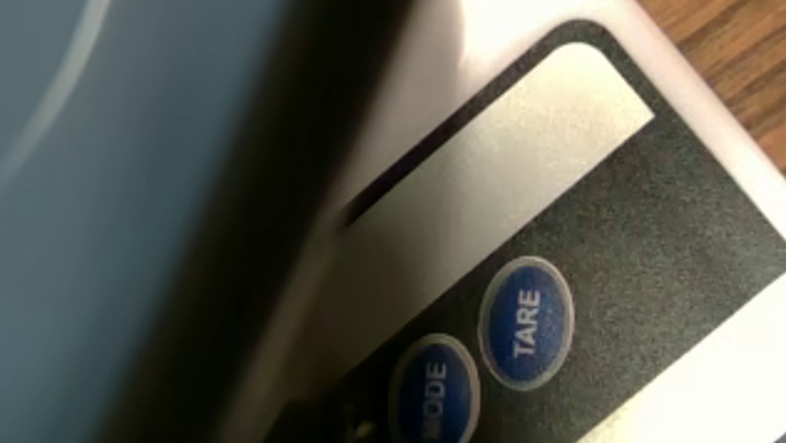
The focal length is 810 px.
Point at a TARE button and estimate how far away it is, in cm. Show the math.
Location: (528, 309)
Edges: (527, 257), (527, 389)
Size in pixels = 389 - 257 = 132 px
True size: about 1.6 cm
Depth = focal length * true size / size in pixels = 810 * 1.6 / 132 = 9.8 cm
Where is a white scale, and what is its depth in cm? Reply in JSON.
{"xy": [605, 329], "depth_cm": 9.4}
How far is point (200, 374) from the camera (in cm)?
10.8
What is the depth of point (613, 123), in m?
0.09
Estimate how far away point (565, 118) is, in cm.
9.4
